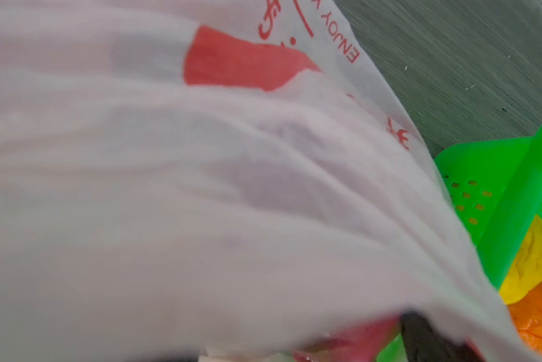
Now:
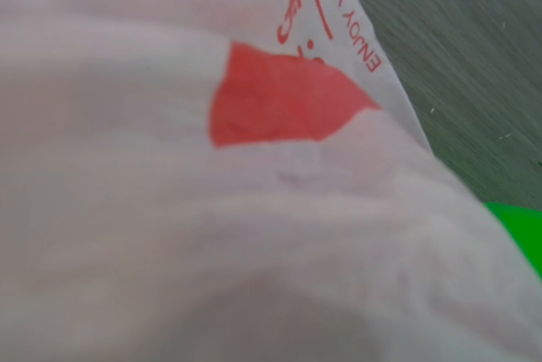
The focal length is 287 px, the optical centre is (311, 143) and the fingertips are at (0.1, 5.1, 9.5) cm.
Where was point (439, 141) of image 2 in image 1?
[414, 94]
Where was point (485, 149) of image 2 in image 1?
[454, 99]
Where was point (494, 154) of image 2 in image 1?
[462, 103]
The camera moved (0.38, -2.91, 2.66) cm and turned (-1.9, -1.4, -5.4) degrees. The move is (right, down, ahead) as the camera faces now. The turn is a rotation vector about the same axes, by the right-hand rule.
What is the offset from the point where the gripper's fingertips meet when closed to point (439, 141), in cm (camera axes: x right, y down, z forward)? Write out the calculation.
Same point in image 1: (414, 94)
Lens distortion: small, but non-square pixels can throw off triangulation
Estimated depth ≈ 16.4 cm
Right of the camera = (x - centre x) · depth / focal length = (439 - 311) · 16.4 / 287 = 7.3 cm
Down from the camera = (y - centre y) · depth / focal length = (141 - 143) · 16.4 / 287 = -0.1 cm
From the fingertips = (right, down, depth) - fingertips = (7.3, -0.1, 16.4) - (0.1, 5.1, 9.5) = (7.2, -5.2, 6.9) cm
Between the fingers? no
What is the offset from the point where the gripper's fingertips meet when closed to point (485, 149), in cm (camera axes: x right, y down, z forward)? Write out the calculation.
Same point in image 1: (454, 99)
Lens distortion: small, but non-square pixels can throw off triangulation
Estimated depth ≈ 17.3 cm
Right of the camera = (x - centre x) · depth / focal length = (485 - 311) · 17.3 / 287 = 10.5 cm
Down from the camera = (y - centre y) · depth / focal length = (149 - 143) · 17.3 / 287 = 0.4 cm
From the fingertips = (right, down, depth) - fingertips = (10.5, 0.4, 17.3) - (0.1, 5.1, 9.5) = (10.4, -4.7, 7.8) cm
Between the fingers? no
